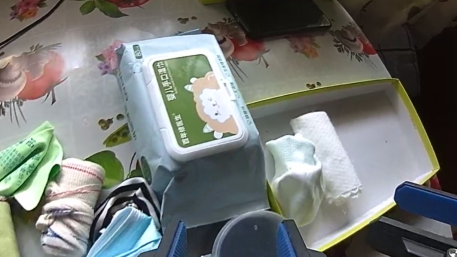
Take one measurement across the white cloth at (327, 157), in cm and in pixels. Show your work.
True size ≈ 10.0 cm
Opposite edges: (306, 113), (348, 198)
Size in pixels = √((348 − 306)² + (198 − 113)²) = 95 px
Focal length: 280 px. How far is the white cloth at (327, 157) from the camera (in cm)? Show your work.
Distance from the camera = focal length × true size ÷ size in pixels = 280 × 10.0 ÷ 95 = 29.5 cm
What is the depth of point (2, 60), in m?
0.236
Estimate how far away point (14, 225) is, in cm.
19.5
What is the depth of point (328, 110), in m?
0.336
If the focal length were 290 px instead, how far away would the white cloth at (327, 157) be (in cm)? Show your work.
Distance from the camera = focal length × true size ÷ size in pixels = 290 × 10.0 ÷ 95 = 30.5 cm
